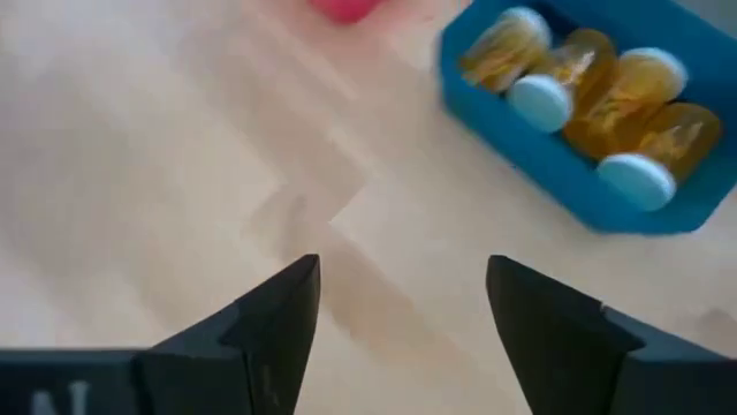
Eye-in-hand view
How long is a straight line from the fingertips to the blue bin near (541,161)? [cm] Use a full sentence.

The distance from the fingertips to the blue bin near (541,161) is 16.9 centimetres.

